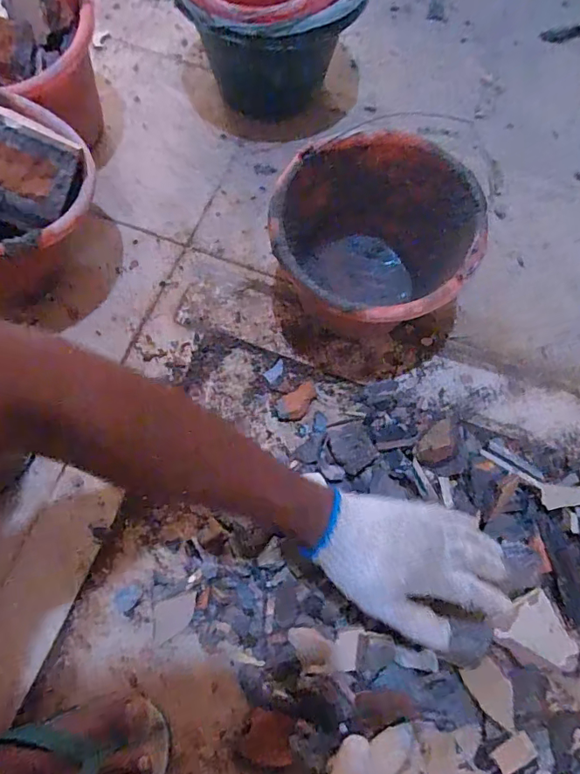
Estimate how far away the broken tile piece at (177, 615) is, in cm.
53.9
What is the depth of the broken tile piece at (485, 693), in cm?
49.7
